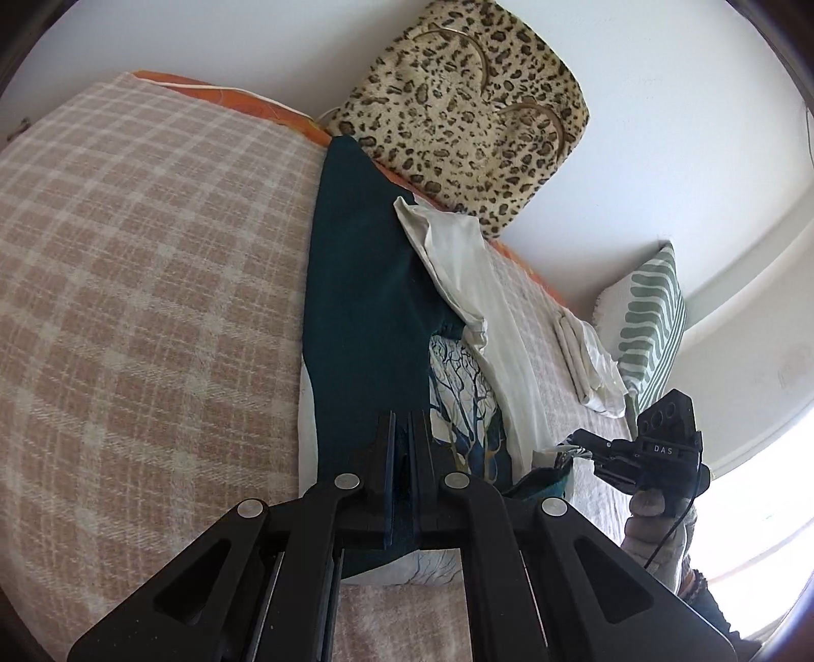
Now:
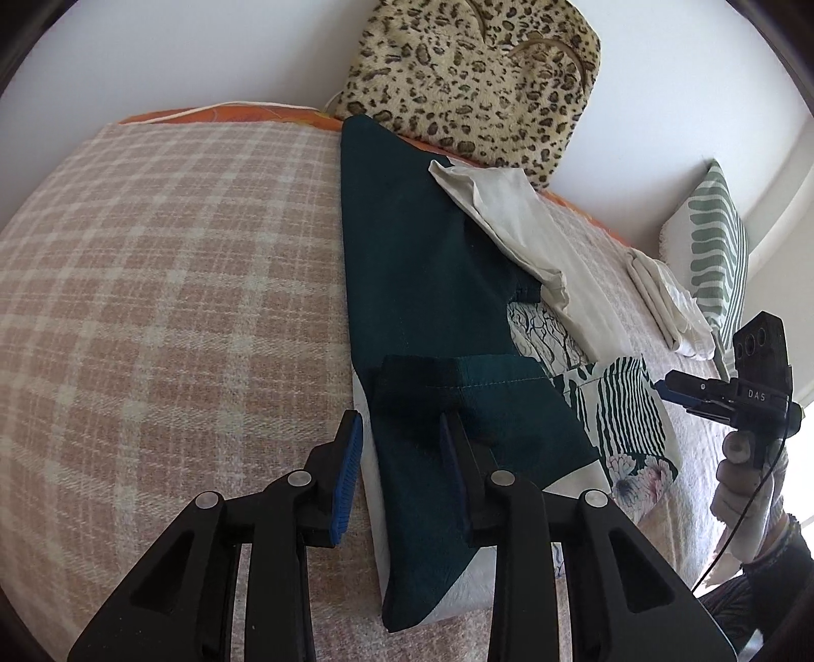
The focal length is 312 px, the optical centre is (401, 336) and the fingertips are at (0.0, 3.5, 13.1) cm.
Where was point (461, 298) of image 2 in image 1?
[394, 323]
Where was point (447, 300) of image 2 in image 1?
[383, 322]
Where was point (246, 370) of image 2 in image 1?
[214, 346]
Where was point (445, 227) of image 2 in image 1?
[395, 259]
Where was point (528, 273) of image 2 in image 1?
[455, 313]
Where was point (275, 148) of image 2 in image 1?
[268, 150]
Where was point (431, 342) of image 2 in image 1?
[364, 354]
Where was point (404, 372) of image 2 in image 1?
[342, 374]
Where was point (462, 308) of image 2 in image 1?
[393, 332]
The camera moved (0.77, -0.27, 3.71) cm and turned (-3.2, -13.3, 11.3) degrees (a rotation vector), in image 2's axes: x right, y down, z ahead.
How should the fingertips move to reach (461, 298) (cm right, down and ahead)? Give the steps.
Match in image 1: (394, 323)
Lens distortion: small
Corrected for the turn = (394, 323) rotated by (3.2, 13.3, -11.3) degrees = (463, 299)
Disparity in x = 463 - 461 = 2 px, too small to triangulate
Depth: about 18.1 cm
Right of the camera = (x - centre x) * depth / focal length = (461 - 401) * 18.1 / 312 = 3.5 cm
Down from the camera = (y - centre y) * depth / focal length = (298 - 336) * 18.1 / 312 = -2.2 cm
Offset = (right, down, depth) - fingertips = (3.5, -2.2, 18.1) - (0.0, 3.5, 13.1) = (3.5, -5.7, 5.0) cm
Between the fingers? no
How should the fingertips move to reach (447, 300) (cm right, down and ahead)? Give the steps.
Match in image 1: (383, 322)
Lens distortion: small
Corrected for the turn = (383, 322) rotated by (3.2, 13.3, -11.3) degrees = (451, 301)
Disparity in x = 451 - 447 = 4 px, too small to triangulate
Depth: about 17.7 cm
Right of the camera = (x - centre x) * depth / focal length = (447 - 401) * 17.7 / 312 = 2.6 cm
Down from the camera = (y - centre y) * depth / focal length = (300 - 336) * 17.7 / 312 = -2.0 cm
Offset = (right, down, depth) - fingertips = (2.6, -2.0, 17.7) - (0.0, 3.5, 13.1) = (2.6, -5.5, 4.6) cm
Between the fingers? no
